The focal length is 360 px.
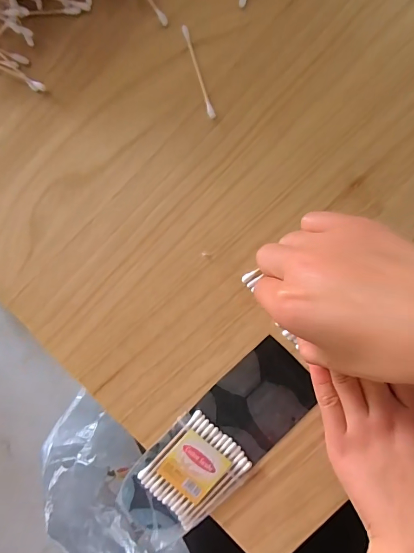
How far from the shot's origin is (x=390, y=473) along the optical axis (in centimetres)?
22.0

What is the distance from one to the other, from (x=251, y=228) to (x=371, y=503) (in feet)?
0.64

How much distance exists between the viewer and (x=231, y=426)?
26.9 cm

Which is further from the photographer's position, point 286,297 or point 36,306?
point 36,306

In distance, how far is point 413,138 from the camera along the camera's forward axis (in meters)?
0.25

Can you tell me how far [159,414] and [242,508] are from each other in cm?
9.3

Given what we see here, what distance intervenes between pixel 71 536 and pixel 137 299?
63.9 cm

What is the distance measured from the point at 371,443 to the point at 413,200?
16.9 centimetres

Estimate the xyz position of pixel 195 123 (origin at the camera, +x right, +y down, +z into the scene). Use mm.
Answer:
(-9, -115, 268)

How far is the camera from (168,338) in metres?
0.27

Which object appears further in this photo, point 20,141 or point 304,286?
point 20,141

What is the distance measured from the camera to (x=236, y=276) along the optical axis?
0.27m

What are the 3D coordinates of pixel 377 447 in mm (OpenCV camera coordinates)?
(109, 109, 229)

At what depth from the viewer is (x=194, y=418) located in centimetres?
26.7

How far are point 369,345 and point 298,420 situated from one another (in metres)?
0.12

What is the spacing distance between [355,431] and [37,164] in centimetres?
30.2

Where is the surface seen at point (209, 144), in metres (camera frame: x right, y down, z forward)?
(0.002, -0.099, 0.269)

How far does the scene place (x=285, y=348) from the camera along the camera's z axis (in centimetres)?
26.1

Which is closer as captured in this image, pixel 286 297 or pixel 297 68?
pixel 286 297

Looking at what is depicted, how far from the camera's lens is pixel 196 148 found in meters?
0.27

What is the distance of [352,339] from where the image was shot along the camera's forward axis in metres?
0.17
